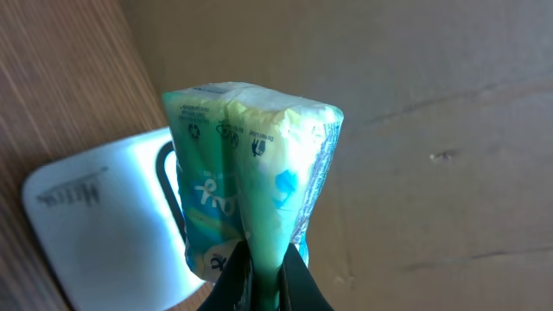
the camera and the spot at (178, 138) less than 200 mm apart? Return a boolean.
true
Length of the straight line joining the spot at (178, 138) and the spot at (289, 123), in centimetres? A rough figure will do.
4 cm
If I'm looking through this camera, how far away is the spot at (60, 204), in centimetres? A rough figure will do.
13 cm
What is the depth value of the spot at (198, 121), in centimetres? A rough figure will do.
8 cm
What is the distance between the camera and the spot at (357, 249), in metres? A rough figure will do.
0.26 m
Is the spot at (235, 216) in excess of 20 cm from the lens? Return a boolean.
false
